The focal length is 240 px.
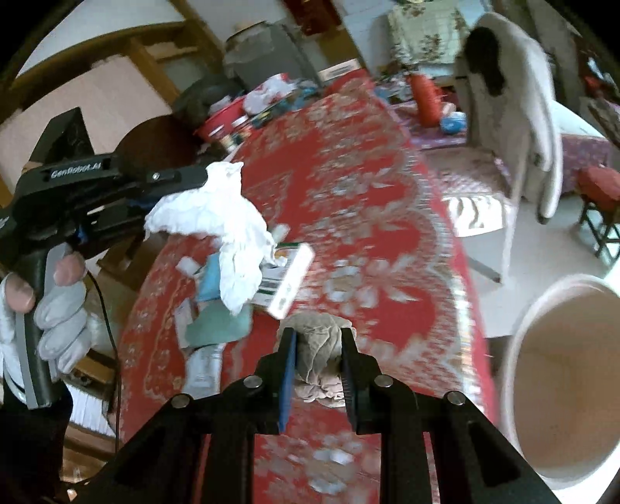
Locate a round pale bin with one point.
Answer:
(562, 372)

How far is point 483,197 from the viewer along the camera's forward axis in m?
0.575

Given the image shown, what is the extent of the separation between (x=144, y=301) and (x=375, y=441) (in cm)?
67.3

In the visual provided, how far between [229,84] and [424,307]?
170.2 cm

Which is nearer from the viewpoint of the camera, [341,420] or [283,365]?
[283,365]

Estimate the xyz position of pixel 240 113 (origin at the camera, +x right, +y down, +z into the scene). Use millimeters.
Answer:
(-436, -999, 1178)

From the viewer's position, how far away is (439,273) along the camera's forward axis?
0.227 m

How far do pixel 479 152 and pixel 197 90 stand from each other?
154.9 cm

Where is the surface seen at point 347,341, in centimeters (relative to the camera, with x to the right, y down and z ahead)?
(1.7, 3.0, 10.6)

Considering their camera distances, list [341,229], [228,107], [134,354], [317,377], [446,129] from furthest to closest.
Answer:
1. [228,107]
2. [446,129]
3. [134,354]
4. [341,229]
5. [317,377]

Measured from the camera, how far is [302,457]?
7.05 inches

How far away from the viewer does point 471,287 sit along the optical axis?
0.214 meters

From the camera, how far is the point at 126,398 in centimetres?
36.4

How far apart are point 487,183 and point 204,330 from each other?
0.867 m

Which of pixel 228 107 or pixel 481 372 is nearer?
pixel 481 372

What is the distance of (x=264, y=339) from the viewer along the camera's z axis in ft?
0.941

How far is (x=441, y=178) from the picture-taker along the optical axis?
0.684m

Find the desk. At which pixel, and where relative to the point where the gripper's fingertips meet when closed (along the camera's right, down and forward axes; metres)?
(368, 217), offset (0.079, -0.118, 0.195)

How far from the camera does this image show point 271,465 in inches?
7.26
